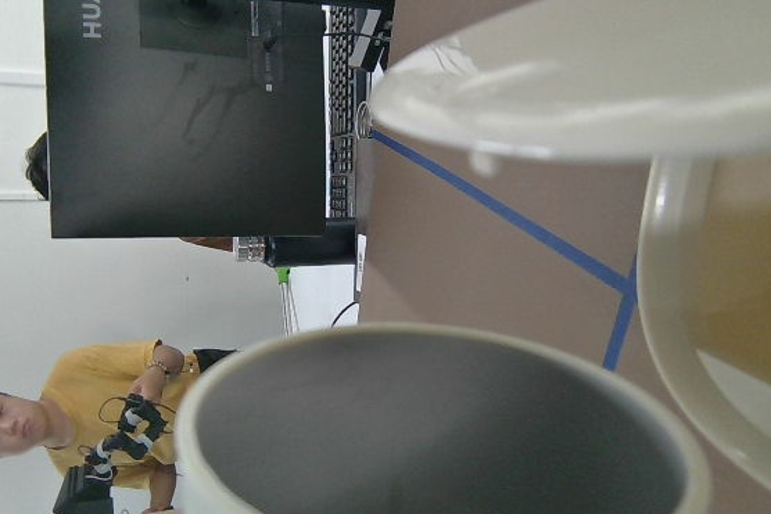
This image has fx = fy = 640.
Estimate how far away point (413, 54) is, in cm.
61.7
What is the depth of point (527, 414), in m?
0.14
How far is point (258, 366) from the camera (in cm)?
13.2
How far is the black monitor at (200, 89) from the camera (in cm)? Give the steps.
Physical size ≈ 31.1 cm
Edges: (47, 91), (322, 88)
Apparent size = √((322 − 47)² + (91 − 88)²) = 275 px
Depth = focal length × physical size ÷ apparent size = 640 × 31.1 ÷ 275 = 72.4 cm
